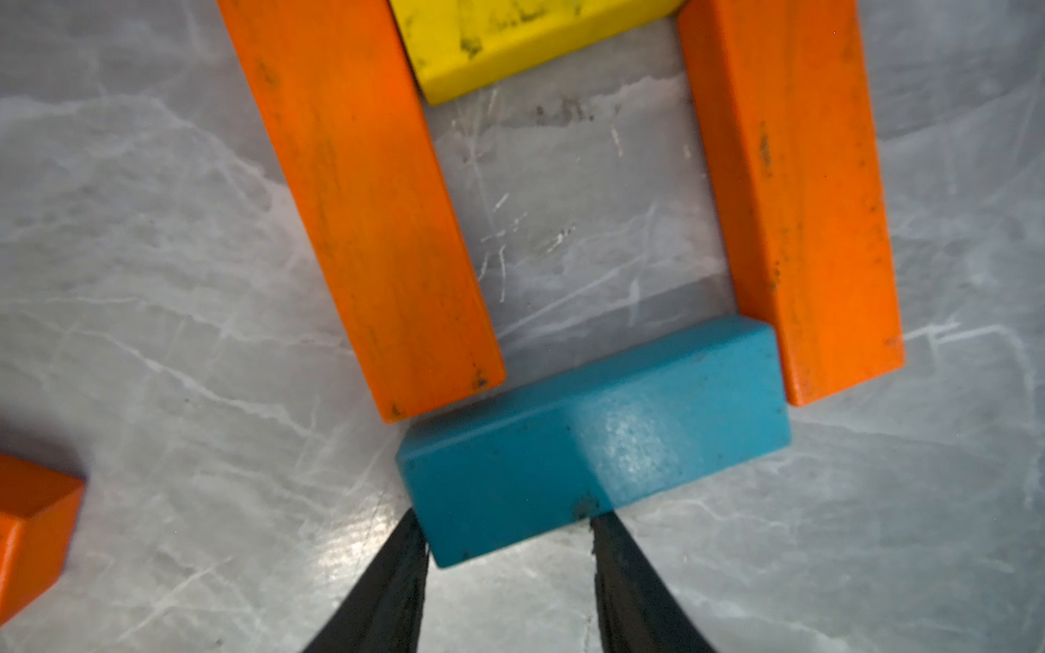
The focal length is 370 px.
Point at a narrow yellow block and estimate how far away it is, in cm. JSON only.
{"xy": [473, 42], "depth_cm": 7.1}
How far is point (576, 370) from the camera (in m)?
0.095
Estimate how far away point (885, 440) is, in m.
0.108
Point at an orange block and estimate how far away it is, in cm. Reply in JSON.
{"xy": [774, 57], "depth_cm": 7.6}
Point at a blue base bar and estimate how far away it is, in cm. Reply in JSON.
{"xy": [539, 459], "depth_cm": 8.3}
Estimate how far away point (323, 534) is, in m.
0.100
